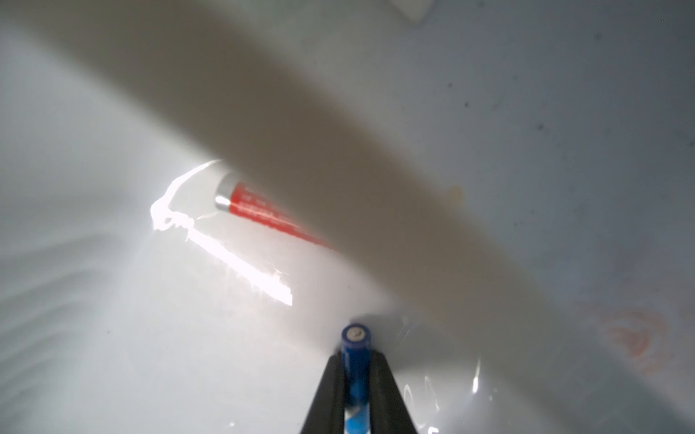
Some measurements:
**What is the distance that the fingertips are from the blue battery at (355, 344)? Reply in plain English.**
Distance from the fingertips to the blue battery at (355, 344): 1.7 centimeters.

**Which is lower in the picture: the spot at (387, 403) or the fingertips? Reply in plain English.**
In the picture, the spot at (387, 403) appears lower than the fingertips.

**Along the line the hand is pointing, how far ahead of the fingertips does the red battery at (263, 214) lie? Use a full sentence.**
The approach-axis offset between the TCP and the red battery at (263, 214) is 0.6 centimeters.

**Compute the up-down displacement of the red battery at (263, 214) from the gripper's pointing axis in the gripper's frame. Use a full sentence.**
In the gripper's frame, the red battery at (263, 214) sits relative to its pointing line, up or down, at 5.6 centimeters up.

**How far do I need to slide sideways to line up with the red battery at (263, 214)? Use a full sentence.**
The left-right offset of the red battery at (263, 214) with respect to the end effector is 2.7 centimeters to the left.

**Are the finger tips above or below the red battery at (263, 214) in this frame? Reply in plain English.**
The finger tips appear below the red battery at (263, 214) in the frame.

